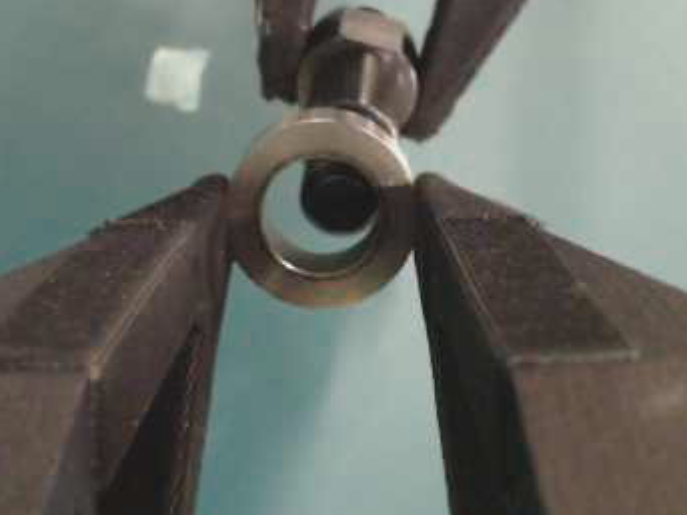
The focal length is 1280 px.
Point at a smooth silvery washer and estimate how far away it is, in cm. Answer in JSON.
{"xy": [313, 279], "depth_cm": 14.1}
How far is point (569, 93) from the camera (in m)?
0.277
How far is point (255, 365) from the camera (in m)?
0.220
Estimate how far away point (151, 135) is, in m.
0.236
